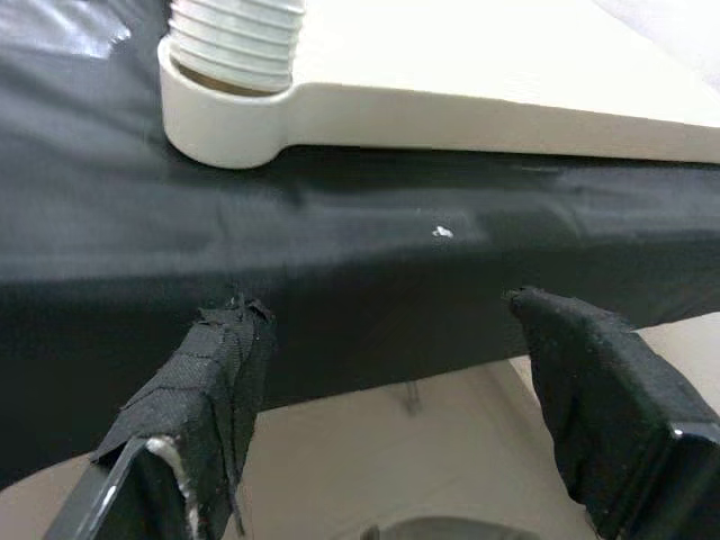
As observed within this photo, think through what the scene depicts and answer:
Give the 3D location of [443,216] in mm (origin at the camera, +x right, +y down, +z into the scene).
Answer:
(40, -27, 232)

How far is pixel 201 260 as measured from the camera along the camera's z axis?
170 millimetres

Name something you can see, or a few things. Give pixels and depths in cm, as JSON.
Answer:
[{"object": "socket", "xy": [225, 123], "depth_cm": 18.6}]

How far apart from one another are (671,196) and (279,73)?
30.4cm

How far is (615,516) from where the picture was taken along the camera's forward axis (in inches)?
2.74

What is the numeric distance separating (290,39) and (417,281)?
0.11 metres

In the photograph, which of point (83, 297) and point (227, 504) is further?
point (83, 297)

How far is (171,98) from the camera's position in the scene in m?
0.18

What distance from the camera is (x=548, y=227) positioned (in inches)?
10.08

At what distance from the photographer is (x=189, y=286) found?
6.53 inches

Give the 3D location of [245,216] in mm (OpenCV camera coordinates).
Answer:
(-48, -22, 190)

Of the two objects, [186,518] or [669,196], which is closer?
[186,518]

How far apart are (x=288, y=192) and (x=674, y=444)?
174mm

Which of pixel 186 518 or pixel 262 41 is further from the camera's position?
pixel 262 41

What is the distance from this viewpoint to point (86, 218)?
164 millimetres

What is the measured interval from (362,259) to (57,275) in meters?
0.11

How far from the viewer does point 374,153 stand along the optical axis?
25.0cm

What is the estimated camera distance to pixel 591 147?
12.79 inches
